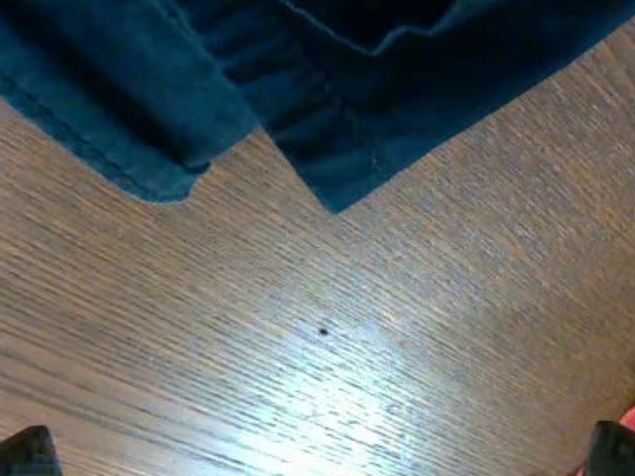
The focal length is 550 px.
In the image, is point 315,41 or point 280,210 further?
point 280,210

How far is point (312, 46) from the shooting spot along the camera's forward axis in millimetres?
84

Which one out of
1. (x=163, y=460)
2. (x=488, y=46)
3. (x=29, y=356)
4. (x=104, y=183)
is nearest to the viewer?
(x=488, y=46)

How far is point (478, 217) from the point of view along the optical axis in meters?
0.150

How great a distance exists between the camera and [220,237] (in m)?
0.143

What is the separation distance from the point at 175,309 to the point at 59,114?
7.4 centimetres

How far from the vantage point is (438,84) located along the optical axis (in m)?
0.085

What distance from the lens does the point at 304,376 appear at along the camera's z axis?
0.169m

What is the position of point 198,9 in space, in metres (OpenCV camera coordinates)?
(-0.018, -0.034, 0.083)

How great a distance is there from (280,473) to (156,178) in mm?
131

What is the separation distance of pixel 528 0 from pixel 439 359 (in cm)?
11.9

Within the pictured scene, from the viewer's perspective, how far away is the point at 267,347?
0.531 ft

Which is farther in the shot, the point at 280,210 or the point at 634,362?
the point at 634,362

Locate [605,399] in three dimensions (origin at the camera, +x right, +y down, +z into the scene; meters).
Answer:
(0.105, 0.059, 0.193)

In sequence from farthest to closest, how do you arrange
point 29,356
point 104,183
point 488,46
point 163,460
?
point 163,460, point 29,356, point 104,183, point 488,46

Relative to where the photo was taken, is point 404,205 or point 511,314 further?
point 511,314

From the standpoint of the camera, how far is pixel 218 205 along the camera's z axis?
0.139 meters

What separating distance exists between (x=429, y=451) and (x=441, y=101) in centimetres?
14.8

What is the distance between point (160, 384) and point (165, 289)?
0.034 metres

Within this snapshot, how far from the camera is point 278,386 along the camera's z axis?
0.169 m

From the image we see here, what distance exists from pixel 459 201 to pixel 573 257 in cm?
4.3

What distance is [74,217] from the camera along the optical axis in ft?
0.444

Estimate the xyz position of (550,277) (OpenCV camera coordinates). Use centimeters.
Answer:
(7.1, 1.2, 16.3)
